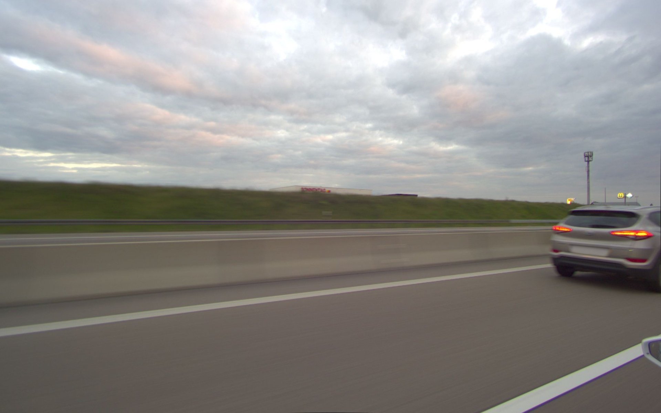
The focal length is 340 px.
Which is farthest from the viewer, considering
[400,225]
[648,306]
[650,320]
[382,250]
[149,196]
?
[400,225]

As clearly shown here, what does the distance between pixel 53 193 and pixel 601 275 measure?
30.6m

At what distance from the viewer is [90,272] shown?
531cm

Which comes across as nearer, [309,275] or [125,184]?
[309,275]

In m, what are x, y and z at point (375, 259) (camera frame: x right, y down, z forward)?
(1.01, 1.15, 7.99)

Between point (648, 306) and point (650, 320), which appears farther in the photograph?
point (648, 306)

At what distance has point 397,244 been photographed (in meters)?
8.47

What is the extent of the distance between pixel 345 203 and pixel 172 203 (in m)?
16.7

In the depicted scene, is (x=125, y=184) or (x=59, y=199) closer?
(x=59, y=199)

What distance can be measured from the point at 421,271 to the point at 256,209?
937 inches

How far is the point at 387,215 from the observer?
120ft

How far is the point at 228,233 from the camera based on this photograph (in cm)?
2124

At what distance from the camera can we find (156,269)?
5.76m

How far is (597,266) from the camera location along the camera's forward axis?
5.24 m

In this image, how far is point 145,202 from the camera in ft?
86.6

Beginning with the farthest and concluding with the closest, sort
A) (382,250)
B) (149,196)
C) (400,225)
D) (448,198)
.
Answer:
(448,198) → (400,225) → (149,196) → (382,250)

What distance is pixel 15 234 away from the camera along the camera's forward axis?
17710 mm

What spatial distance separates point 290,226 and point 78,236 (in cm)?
1475

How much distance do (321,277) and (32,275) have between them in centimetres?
470

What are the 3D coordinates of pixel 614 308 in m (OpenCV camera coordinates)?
(4.42, 1.50, 5.33)

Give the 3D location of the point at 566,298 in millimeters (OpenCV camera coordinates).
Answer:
(4013, 1490, 5838)

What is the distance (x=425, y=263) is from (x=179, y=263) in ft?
18.9

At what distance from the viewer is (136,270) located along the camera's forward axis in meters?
5.62
